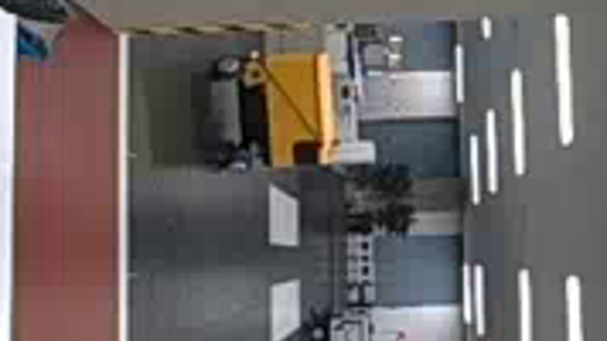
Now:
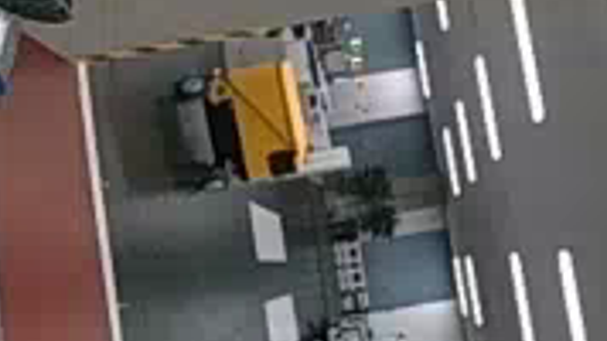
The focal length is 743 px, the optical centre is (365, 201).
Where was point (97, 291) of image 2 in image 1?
[109, 258]
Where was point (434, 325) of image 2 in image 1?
[436, 328]
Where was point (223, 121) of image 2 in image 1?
[254, 104]
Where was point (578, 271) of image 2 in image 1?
[584, 299]
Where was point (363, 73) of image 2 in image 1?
[399, 70]
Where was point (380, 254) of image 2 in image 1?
[392, 250]
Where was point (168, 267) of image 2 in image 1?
[181, 242]
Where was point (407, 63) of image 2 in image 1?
[444, 65]
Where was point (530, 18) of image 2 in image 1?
[571, 41]
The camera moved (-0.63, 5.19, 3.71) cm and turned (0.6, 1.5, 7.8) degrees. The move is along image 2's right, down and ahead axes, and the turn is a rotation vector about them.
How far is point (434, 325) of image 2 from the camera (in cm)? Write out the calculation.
In image 1: (436, 328)
Lens distortion: small
Without the rotation = (436, 328) rotated by (-0.6, -1.5, -7.8) degrees = (434, 326)
Disparity in y = 326 - 325 = 1 px, too small to triangulate
Depth by eye ~ 1282.3 cm
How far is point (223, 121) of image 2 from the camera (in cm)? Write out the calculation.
In image 1: (254, 104)
Lens distortion: small
Without the rotation = (254, 104) rotated by (-0.6, -1.5, -7.8) degrees = (223, 129)
Disparity in y = 129 - 121 = 8 px, too small to triangulate
Depth by eye ~ 482.4 cm
